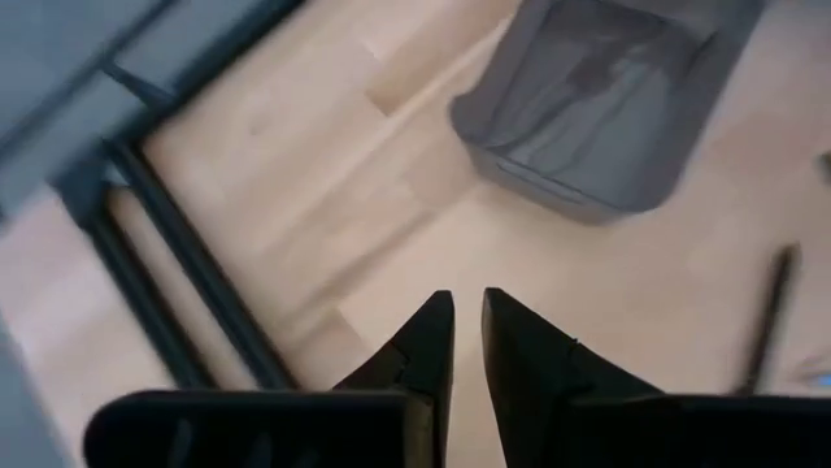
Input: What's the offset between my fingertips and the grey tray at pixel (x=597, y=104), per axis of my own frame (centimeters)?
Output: right: 12.9 centimeters; up: 4.1 centimeters; forward: 24.9 centimeters
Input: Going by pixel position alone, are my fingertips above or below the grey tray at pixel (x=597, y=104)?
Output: below
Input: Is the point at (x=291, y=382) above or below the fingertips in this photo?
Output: below
